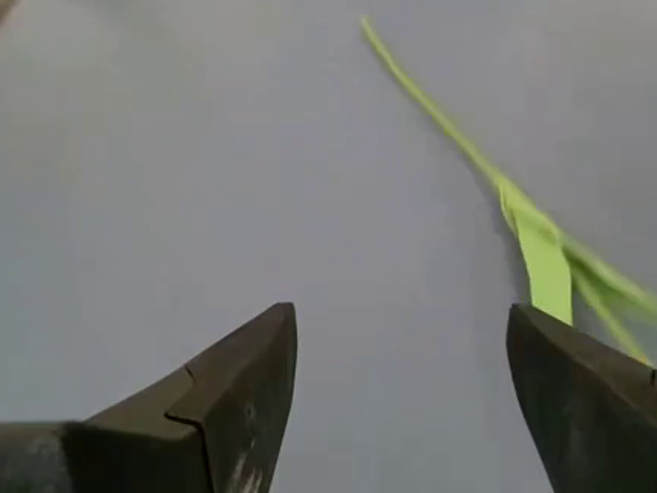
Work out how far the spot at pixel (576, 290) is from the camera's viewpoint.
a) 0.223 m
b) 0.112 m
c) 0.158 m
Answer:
a
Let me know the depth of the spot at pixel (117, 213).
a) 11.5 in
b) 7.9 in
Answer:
a
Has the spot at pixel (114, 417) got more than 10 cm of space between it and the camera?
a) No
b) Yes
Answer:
a
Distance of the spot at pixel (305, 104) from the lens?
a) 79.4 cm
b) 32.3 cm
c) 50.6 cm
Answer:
b
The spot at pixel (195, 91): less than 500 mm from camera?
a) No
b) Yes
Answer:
b
